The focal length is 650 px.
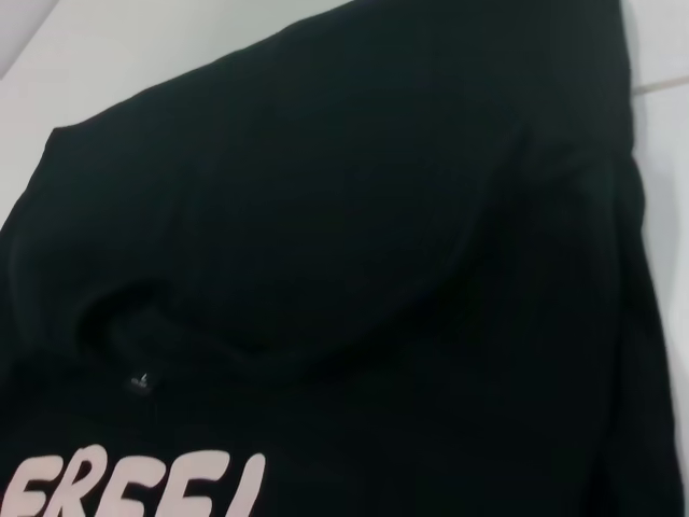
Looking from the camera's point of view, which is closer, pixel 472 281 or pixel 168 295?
pixel 472 281

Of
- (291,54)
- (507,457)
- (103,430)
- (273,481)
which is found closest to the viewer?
(507,457)

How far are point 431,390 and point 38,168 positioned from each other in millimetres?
498

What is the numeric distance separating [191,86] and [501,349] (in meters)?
0.403

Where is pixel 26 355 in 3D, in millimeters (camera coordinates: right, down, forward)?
(-209, 61, 424)

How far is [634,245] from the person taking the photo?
25.4 cm

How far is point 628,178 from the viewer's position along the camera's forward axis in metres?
0.272

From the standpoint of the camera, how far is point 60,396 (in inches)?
15.16

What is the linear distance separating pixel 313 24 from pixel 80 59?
403 mm

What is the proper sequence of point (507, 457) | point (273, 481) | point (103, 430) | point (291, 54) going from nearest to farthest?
point (507, 457)
point (273, 481)
point (103, 430)
point (291, 54)

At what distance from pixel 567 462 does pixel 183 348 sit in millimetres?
208

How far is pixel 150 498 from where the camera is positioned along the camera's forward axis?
299 millimetres

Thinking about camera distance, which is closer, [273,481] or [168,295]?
[273,481]

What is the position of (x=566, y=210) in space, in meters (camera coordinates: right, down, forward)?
(0.091, -0.021, 0.276)

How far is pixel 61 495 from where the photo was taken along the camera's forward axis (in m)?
0.330

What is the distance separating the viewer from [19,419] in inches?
15.32

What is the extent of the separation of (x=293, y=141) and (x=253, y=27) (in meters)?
0.207

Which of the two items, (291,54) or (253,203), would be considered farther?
(291,54)

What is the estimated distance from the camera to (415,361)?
27.4cm

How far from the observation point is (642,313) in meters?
0.238

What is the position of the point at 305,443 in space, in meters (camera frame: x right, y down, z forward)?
(-0.019, 0.077, 0.277)

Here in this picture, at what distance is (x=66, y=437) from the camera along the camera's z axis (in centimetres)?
35.6
